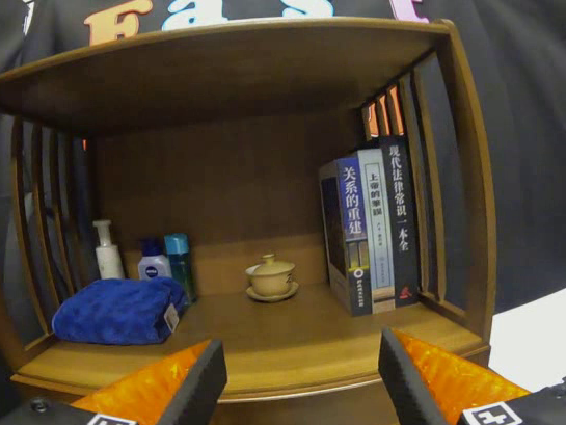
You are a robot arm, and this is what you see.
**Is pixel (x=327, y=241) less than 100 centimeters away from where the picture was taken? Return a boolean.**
true

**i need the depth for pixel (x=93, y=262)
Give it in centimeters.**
57.5

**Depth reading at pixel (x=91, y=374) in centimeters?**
31.7

